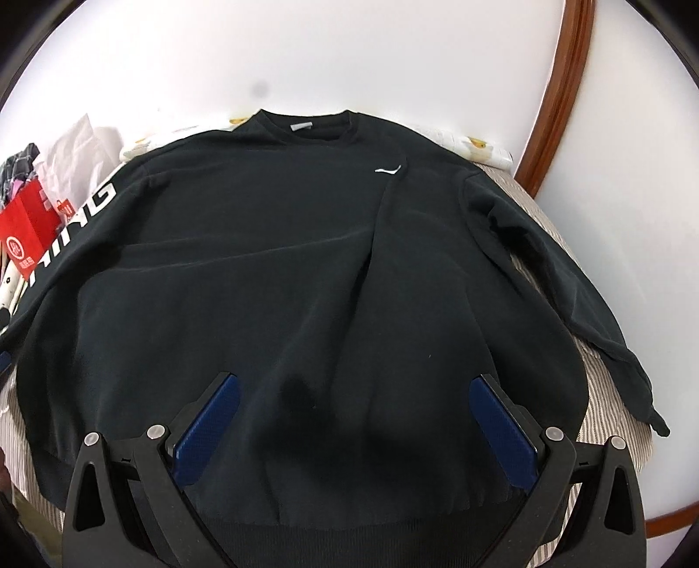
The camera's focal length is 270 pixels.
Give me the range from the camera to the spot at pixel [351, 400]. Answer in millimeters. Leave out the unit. 158
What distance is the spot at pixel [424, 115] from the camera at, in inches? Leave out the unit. 17.6
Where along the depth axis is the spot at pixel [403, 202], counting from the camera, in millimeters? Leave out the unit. 295
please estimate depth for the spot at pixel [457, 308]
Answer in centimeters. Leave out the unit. 20.3
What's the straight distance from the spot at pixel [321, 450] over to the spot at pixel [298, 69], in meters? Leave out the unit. 0.558
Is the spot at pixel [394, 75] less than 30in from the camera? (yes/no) Yes
